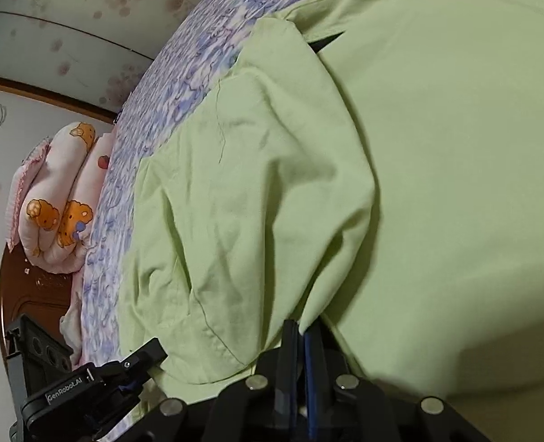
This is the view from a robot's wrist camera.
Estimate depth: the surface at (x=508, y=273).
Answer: about 0.066 meters
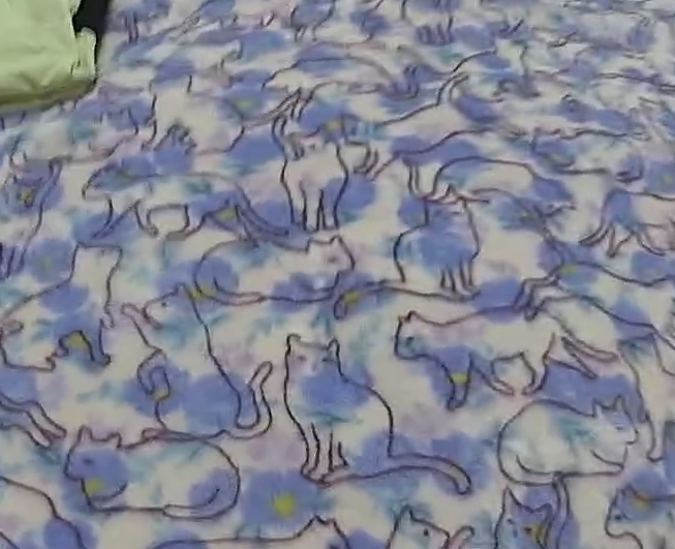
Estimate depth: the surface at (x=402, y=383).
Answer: about 0.417 meters
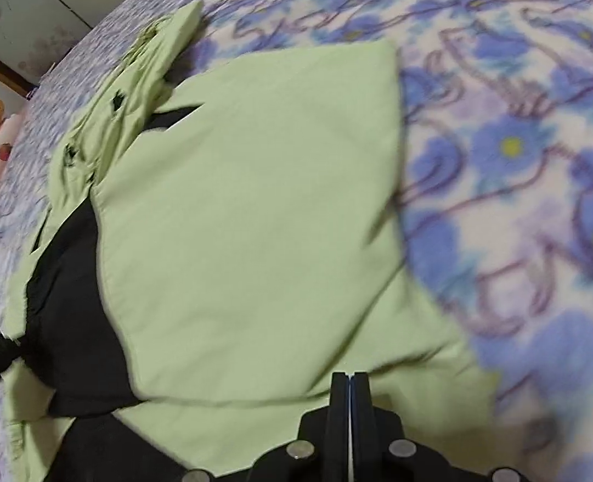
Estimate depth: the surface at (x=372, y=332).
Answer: about 0.134 meters
